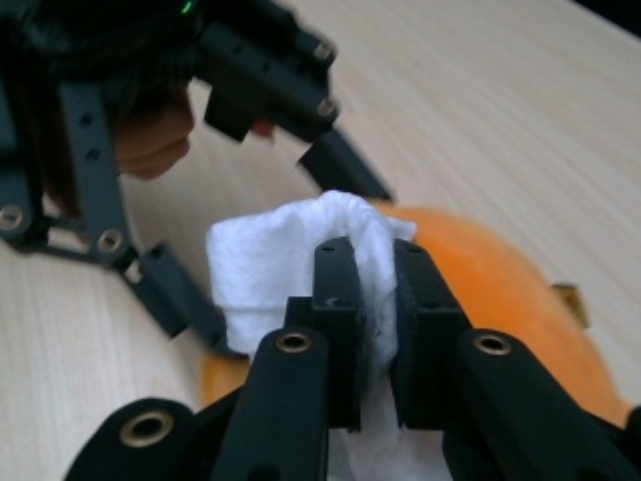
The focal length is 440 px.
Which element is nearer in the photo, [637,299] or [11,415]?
[11,415]

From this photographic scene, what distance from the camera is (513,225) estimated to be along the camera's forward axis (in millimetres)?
268

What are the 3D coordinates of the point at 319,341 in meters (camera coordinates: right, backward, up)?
(0.000, -0.067, -0.015)

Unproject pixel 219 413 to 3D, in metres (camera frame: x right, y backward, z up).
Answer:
(-0.015, -0.064, -0.026)

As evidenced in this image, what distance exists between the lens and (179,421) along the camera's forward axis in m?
0.056

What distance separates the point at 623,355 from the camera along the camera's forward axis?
0.218 metres

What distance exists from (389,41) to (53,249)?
36.9cm

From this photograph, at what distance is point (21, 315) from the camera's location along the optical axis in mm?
207

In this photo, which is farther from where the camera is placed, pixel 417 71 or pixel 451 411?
pixel 417 71

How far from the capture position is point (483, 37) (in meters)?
0.422

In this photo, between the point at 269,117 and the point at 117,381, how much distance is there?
0.133m

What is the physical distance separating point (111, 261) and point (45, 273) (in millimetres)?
145

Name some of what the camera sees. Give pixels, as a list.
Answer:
- white wipe (285, 257)

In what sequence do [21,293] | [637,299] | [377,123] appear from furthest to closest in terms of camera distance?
[377,123], [637,299], [21,293]

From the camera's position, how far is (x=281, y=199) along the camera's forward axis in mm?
268

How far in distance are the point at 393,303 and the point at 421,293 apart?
0.012 m

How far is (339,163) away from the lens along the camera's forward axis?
147mm

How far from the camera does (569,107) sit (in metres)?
0.356
